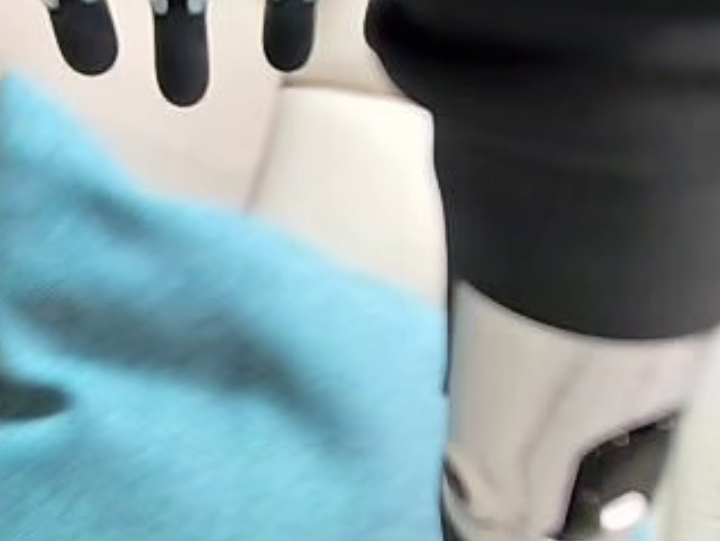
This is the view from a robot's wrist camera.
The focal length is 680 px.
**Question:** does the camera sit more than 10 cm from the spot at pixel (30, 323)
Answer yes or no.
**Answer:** yes

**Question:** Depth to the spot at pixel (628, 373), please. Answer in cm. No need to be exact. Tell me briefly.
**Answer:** The depth of the spot at pixel (628, 373) is 7 cm.

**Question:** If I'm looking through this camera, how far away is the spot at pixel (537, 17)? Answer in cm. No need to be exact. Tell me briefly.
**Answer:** The z-distance from the camera to the spot at pixel (537, 17) is 5 cm.

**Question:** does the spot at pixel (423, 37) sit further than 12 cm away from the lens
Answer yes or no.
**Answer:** no

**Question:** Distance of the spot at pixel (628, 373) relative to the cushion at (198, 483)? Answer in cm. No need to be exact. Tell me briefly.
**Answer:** The Euclidean distance from the cushion at (198, 483) to the spot at pixel (628, 373) measures 19 cm.

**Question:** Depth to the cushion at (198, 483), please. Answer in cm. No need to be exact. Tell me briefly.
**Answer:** Relative to the camera, the cushion at (198, 483) sits at a depth of 23 cm.

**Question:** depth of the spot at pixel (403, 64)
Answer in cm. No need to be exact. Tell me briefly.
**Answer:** The spot at pixel (403, 64) appears at a camera distance of 6 cm.

